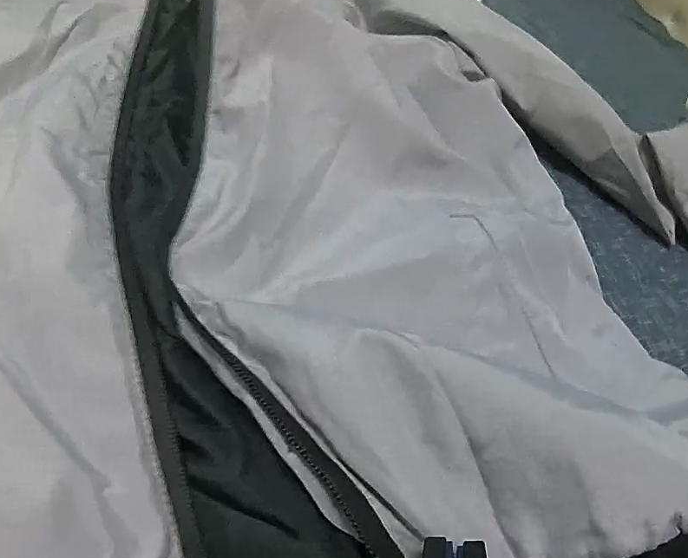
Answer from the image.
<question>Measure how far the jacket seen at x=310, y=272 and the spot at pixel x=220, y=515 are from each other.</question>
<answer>Around 11.2 cm, point to point.</answer>
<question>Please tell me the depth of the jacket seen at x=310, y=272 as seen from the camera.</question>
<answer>23.5 cm or so.</answer>
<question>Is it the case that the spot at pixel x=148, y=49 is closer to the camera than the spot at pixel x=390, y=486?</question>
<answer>No.</answer>
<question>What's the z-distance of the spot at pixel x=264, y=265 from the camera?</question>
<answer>The spot at pixel x=264, y=265 sits about 22.7 cm away.</answer>
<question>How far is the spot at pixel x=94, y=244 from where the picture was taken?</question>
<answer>It's about 21.8 cm away.</answer>
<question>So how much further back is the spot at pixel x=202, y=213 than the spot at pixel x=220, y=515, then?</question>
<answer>Depth difference is 7.8 cm.</answer>
